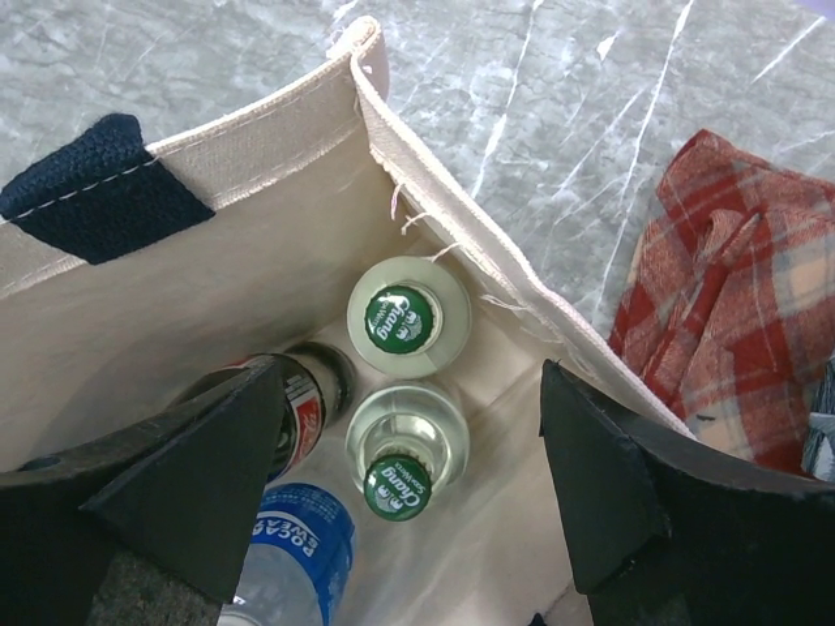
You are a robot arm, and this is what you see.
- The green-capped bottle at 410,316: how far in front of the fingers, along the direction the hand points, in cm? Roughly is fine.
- It's 4 cm.
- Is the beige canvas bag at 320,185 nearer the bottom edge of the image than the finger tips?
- No.
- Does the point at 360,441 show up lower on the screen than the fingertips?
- Yes.
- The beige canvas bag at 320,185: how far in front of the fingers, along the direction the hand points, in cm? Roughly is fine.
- It's 5 cm.
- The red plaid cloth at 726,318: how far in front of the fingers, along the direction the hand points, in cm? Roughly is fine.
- It's 13 cm.
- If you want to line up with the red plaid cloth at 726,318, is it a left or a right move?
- Right, as far as I can tell.
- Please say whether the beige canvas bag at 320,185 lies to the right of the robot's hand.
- no
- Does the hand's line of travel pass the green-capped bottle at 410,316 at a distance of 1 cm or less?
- no
